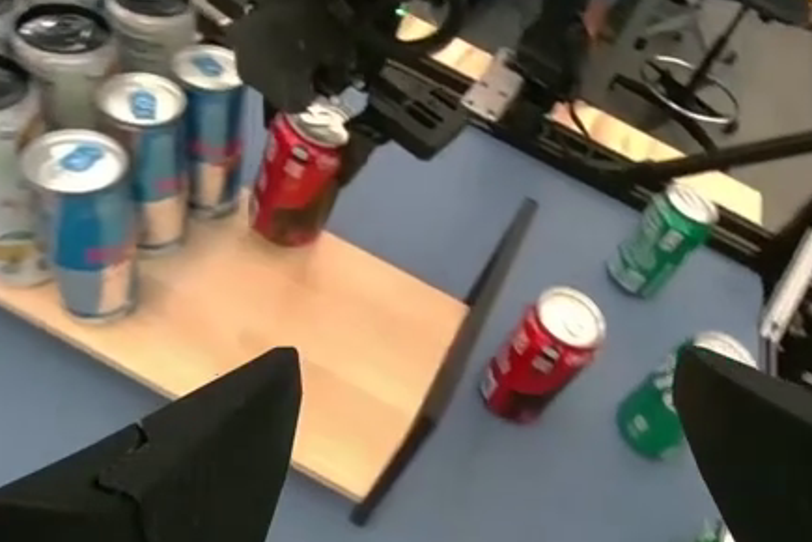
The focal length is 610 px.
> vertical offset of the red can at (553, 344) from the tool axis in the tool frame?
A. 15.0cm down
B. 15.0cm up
A
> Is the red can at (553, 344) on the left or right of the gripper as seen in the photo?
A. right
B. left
A
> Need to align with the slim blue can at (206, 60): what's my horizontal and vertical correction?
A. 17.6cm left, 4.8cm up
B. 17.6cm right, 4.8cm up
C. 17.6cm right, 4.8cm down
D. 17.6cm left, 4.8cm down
A
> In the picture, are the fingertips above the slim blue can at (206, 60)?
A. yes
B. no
B
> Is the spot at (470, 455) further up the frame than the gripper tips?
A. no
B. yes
A
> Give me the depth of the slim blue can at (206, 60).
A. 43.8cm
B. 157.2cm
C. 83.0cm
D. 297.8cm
A
